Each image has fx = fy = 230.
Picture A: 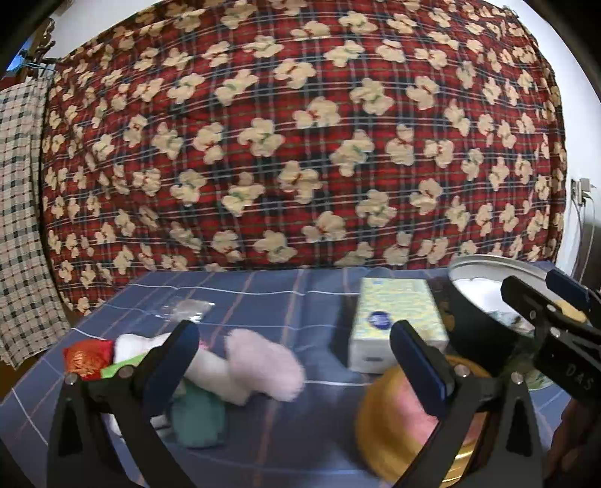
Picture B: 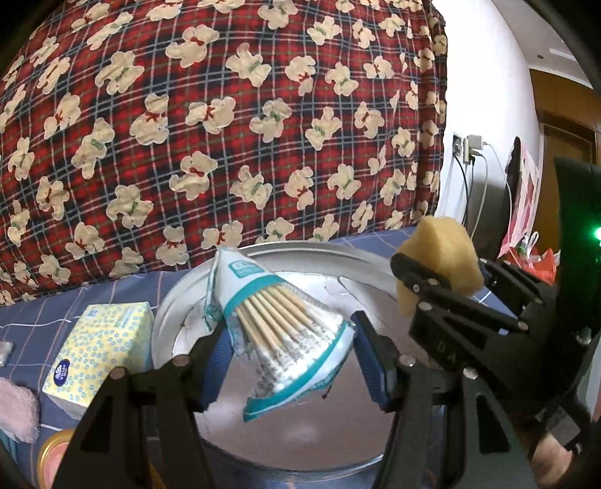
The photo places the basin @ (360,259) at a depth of 294mm.
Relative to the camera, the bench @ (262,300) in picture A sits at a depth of 355mm.
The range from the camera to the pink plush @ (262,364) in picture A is 164mm.
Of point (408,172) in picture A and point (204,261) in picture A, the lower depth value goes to point (408,172) in picture A.
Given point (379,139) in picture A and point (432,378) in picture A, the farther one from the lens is point (379,139) in picture A.
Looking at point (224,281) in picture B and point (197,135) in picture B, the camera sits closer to point (224,281) in picture B.
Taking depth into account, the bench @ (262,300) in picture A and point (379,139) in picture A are 337mm apart.
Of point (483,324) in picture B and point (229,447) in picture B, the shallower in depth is point (483,324) in picture B.
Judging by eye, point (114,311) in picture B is 176mm from the camera.
